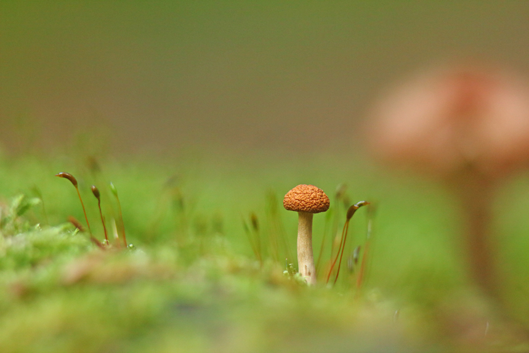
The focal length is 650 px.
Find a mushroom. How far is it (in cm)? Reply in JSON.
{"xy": [306, 210], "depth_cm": 13.4}
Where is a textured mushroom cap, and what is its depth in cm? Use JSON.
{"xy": [306, 199], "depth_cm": 13.3}
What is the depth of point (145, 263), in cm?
10.4
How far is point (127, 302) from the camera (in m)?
0.097
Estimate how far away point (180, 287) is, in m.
0.102
